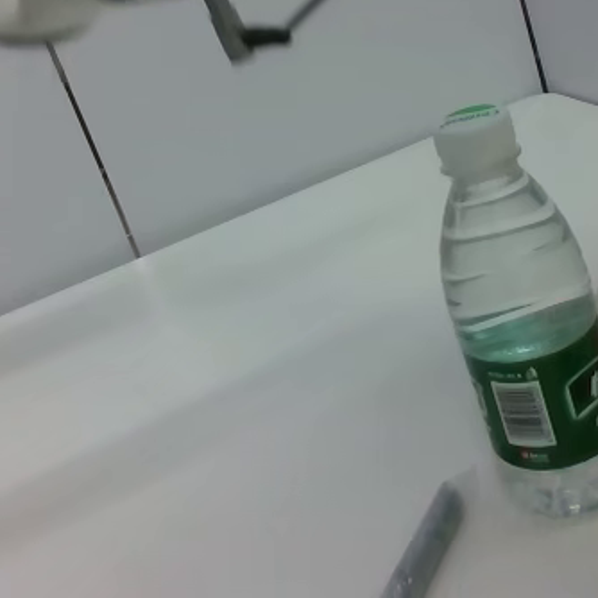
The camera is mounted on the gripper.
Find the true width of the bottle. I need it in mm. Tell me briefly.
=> The bottle: about 58 mm.
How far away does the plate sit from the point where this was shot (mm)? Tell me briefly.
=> This photo doesn't show any plate.
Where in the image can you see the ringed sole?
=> I don't see the ringed sole anywhere in the frame.
